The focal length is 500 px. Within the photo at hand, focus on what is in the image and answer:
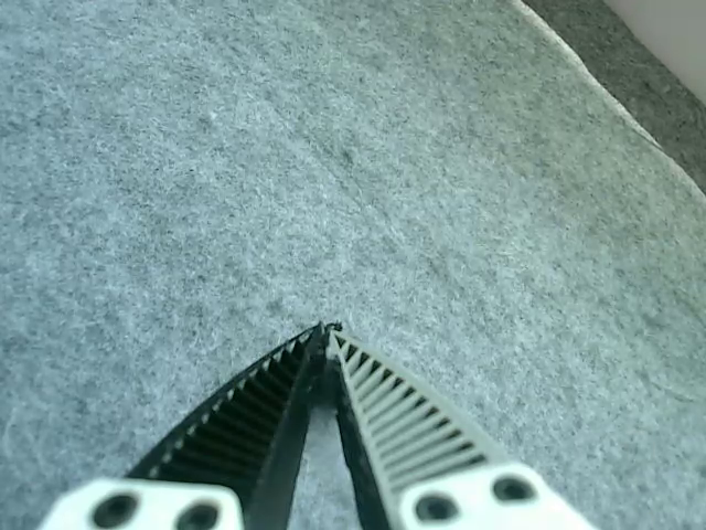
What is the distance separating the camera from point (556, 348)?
0.222 metres

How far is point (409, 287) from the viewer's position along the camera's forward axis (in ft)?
0.676

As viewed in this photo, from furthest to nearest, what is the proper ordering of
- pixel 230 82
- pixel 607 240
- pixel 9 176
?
1. pixel 607 240
2. pixel 230 82
3. pixel 9 176

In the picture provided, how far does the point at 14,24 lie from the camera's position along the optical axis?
0.189m

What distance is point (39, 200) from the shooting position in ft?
0.544

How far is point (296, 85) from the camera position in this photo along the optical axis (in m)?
0.229

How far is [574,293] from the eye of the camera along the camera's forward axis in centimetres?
24.0

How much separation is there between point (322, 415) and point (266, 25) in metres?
0.181

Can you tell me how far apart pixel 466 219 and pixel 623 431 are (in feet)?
0.377

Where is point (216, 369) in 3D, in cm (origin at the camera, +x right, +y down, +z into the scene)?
(-4.5, 3.4, 16.4)

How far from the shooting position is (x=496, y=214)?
0.795 ft

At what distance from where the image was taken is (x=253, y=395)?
0.106 m

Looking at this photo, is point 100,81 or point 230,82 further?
point 230,82

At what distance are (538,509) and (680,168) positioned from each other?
1.077 ft

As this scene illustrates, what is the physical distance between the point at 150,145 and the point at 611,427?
0.222m

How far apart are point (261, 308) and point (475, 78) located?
18.8cm

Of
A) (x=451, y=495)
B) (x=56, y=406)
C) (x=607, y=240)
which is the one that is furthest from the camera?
(x=607, y=240)

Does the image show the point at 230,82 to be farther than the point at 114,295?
Yes

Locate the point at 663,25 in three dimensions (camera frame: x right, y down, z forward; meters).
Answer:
(0.228, -0.176, 0.363)

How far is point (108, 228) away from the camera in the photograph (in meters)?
0.171

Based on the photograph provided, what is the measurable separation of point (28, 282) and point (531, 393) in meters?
0.188

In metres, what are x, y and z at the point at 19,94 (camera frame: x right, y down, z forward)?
(-0.120, -0.062, 0.178)

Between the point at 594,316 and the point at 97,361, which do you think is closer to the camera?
the point at 97,361
